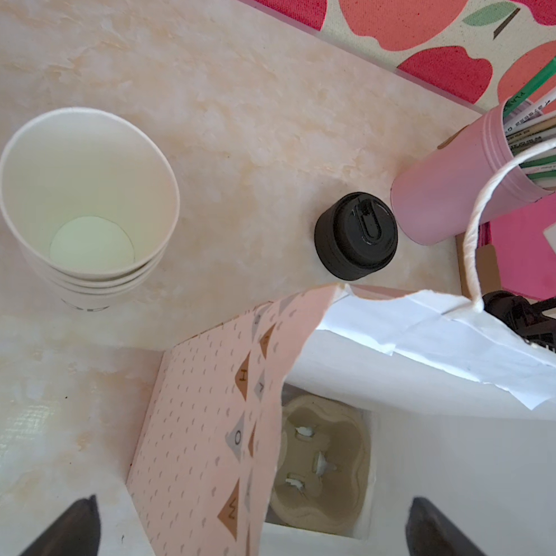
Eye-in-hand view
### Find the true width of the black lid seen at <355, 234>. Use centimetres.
9.2

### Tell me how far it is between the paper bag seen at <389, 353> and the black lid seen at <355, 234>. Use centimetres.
25.7

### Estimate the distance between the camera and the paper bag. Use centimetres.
16.1

